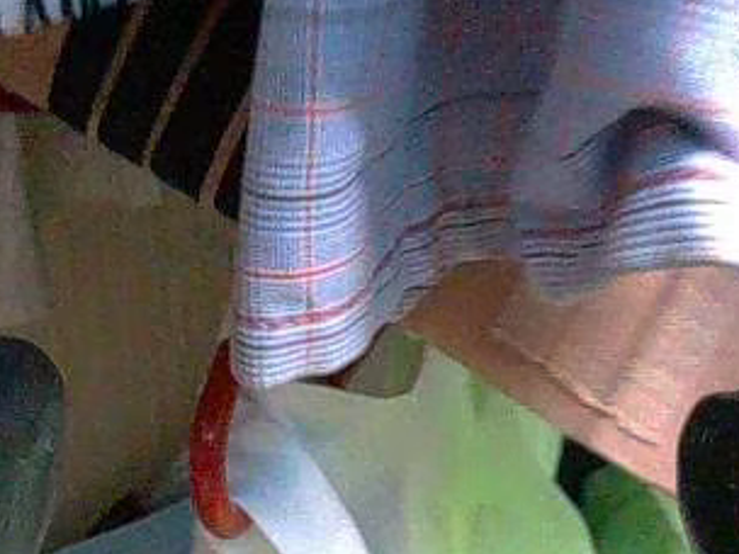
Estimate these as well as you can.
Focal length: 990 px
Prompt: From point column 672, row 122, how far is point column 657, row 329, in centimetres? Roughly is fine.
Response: 6cm.

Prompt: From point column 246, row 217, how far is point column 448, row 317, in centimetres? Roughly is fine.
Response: 6cm.

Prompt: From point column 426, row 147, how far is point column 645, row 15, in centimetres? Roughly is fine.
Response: 4cm.

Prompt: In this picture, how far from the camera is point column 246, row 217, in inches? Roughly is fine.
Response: 5in.

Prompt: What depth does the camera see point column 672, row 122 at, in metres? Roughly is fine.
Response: 0.11m.

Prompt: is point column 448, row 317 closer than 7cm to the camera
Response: No.

